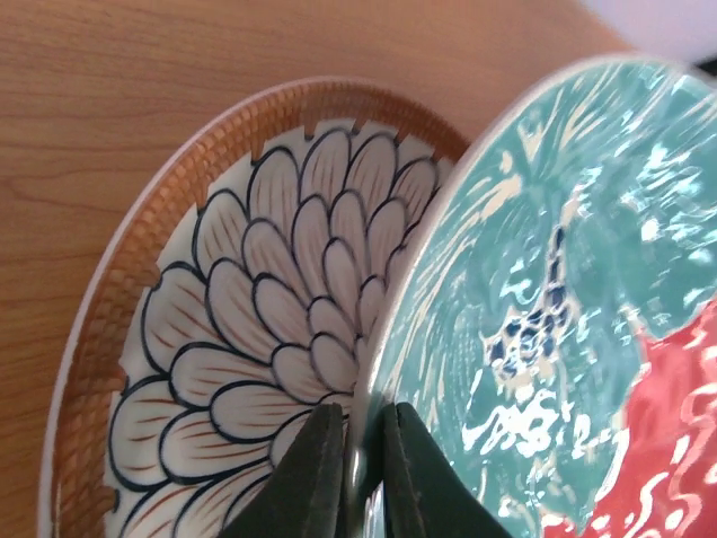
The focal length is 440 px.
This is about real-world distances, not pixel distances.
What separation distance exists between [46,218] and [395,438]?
0.104 m

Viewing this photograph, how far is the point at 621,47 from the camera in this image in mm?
575

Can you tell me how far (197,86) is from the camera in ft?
0.485

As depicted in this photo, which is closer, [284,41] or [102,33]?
[102,33]

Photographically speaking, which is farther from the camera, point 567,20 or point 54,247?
point 567,20

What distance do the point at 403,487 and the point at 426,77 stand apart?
23.1 cm

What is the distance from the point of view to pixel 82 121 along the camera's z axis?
122mm

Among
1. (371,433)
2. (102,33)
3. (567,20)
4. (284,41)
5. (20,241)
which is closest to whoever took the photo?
(371,433)

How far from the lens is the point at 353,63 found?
204mm

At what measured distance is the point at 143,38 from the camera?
0.137 m

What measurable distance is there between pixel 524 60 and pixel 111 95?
0.318m

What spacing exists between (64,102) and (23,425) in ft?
0.278

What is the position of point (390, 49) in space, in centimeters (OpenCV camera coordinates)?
(1.6, -11.3, 22.6)

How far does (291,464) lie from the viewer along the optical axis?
2.60 inches

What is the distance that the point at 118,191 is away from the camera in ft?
0.413

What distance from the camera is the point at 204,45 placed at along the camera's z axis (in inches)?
5.97

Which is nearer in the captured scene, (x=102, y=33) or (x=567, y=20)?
(x=102, y=33)

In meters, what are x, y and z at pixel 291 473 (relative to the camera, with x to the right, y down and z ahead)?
(-0.010, 0.030, 0.063)

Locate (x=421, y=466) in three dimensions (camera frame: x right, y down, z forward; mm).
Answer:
(9, 29, 65)

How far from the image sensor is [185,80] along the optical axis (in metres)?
0.145

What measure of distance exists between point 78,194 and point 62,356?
0.142 feet

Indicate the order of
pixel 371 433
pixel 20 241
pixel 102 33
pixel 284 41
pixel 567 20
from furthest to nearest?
pixel 567 20 > pixel 284 41 > pixel 102 33 > pixel 20 241 > pixel 371 433

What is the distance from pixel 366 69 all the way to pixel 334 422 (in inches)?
7.04
